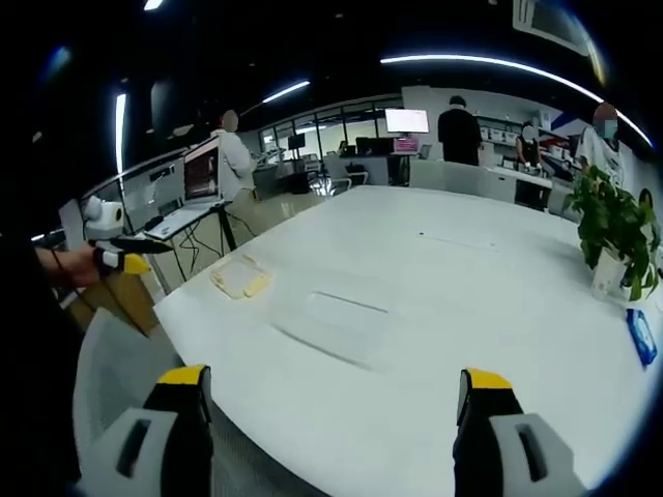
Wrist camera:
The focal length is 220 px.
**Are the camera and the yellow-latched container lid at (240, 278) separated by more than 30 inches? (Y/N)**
N

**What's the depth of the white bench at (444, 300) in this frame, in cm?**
~34.1 centimeters

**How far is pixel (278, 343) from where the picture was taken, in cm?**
~31.5 centimeters

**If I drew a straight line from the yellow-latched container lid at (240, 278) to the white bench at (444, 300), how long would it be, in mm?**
~445 millimeters

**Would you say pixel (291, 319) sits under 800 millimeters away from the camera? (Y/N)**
Y

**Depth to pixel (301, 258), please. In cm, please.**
~54.2 centimeters

